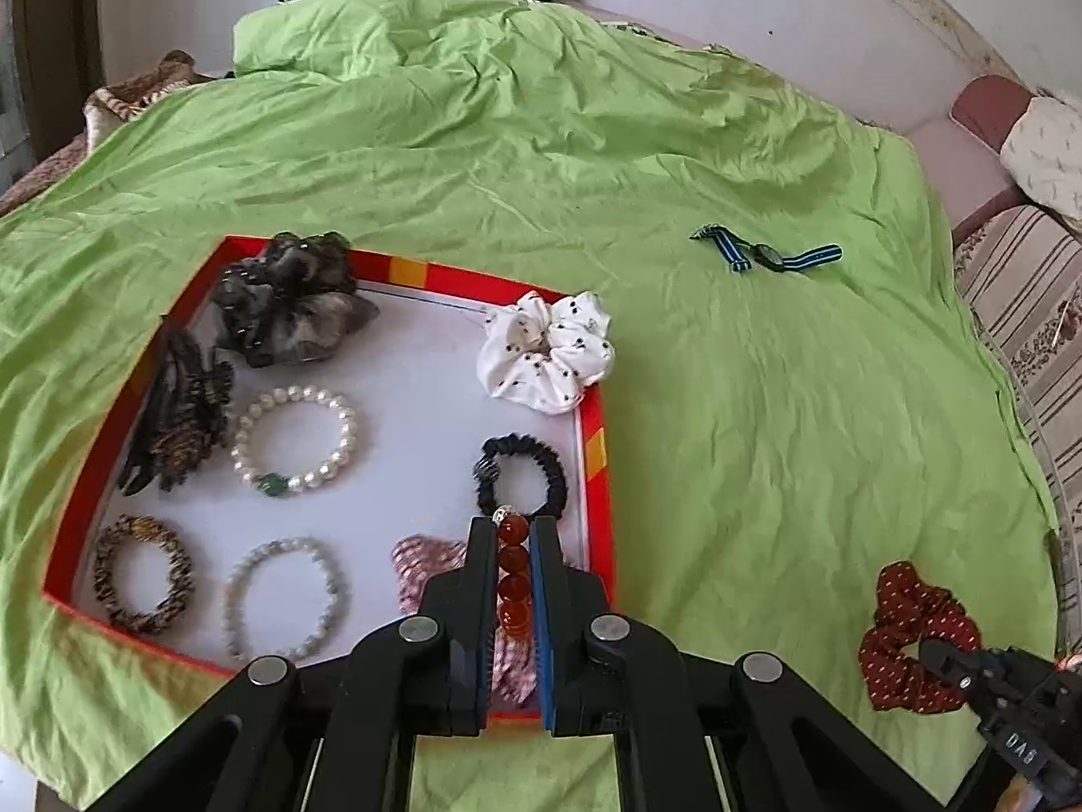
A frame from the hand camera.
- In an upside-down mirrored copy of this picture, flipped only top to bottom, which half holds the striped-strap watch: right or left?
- Right
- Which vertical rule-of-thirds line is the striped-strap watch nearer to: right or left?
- Right
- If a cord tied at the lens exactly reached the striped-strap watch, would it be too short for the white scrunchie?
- No
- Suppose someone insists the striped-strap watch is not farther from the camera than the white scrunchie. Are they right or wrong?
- Wrong
